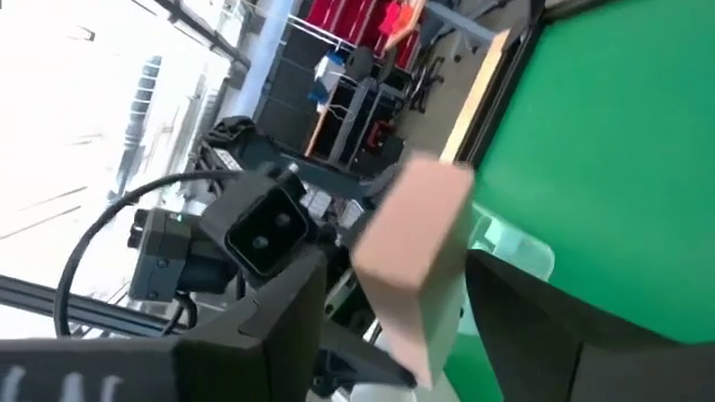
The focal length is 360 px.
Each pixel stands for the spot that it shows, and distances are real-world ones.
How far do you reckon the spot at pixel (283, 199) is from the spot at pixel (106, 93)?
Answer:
3.860 m
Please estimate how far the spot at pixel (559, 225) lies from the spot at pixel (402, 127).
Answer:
3.815 m
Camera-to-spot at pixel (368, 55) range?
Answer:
3.796 m
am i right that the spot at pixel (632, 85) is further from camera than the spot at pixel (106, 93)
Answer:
no
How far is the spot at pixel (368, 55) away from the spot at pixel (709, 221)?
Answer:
3.869 m
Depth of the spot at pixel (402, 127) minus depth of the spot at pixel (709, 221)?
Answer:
3.837 m
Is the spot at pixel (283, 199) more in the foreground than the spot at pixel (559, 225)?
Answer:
yes
